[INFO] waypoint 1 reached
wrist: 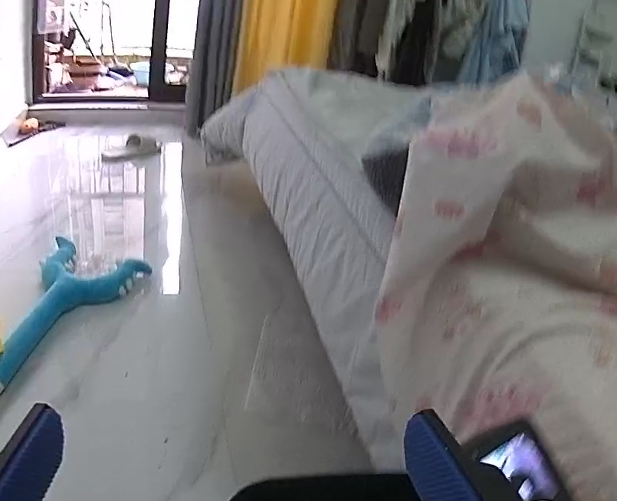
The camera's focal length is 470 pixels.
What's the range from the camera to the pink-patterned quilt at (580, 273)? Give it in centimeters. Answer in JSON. {"estimate_cm": 43}
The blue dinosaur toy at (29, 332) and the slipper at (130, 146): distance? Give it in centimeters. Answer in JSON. {"estimate_cm": 109}
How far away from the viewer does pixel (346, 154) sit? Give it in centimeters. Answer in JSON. {"estimate_cm": 73}
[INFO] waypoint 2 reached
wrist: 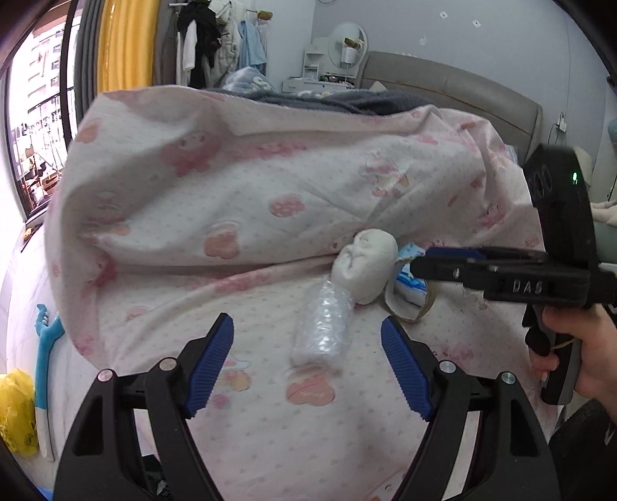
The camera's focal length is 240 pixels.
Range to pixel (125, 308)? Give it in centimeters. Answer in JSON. {"estimate_cm": 17}
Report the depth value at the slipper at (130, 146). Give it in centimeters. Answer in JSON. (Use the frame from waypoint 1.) {"estimate_cm": 168}
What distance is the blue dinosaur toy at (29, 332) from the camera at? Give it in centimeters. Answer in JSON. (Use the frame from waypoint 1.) {"estimate_cm": 76}
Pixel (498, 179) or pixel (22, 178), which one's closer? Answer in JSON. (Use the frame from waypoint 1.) {"estimate": "pixel (498, 179)"}
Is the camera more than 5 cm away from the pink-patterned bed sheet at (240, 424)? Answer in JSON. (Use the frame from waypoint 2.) {"estimate": true}
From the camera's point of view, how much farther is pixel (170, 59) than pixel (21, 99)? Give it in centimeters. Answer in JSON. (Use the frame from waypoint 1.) {"estimate_cm": 35}
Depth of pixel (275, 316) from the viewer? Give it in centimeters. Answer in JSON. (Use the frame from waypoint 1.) {"estimate_cm": 101}
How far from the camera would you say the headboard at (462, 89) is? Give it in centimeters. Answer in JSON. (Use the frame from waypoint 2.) {"estimate_cm": 112}
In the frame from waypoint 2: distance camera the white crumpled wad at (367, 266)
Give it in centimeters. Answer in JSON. {"estimate_cm": 18}
